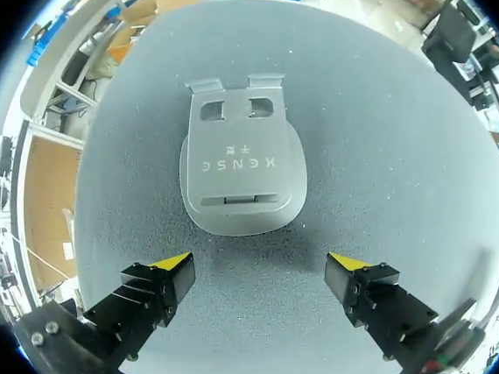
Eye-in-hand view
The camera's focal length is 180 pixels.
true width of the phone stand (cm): 8.6
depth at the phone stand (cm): 10.0
